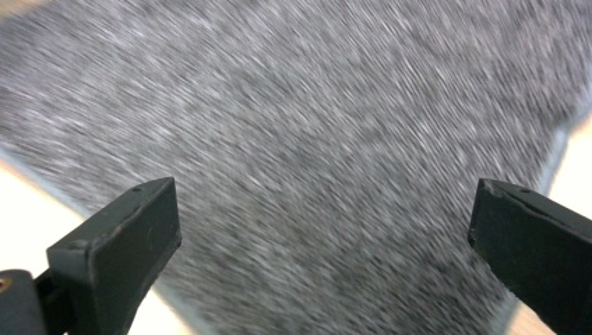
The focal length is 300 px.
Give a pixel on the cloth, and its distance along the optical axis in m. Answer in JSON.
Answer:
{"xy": [314, 140], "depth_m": 0.139}

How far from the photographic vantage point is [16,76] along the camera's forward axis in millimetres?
168

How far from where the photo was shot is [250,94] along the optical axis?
152 millimetres

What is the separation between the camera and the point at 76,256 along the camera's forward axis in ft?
0.17

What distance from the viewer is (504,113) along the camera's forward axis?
140 millimetres

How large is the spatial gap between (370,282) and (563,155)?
0.10m

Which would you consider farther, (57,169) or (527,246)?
(57,169)

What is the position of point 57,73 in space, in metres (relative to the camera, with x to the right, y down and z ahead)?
(-0.131, -0.052, 0.167)

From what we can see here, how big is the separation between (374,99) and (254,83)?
0.199 ft

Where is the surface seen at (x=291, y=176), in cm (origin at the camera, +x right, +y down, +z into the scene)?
(-0.2, 0.4, 13.1)

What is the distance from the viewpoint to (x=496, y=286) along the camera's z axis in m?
0.11

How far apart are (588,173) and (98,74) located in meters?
0.24

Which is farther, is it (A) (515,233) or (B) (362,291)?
(B) (362,291)

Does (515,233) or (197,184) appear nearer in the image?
(515,233)

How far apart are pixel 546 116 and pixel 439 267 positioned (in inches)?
3.56

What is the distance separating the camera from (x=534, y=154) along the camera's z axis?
13.0cm

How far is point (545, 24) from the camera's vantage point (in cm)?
16.4

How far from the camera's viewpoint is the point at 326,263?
0.12m
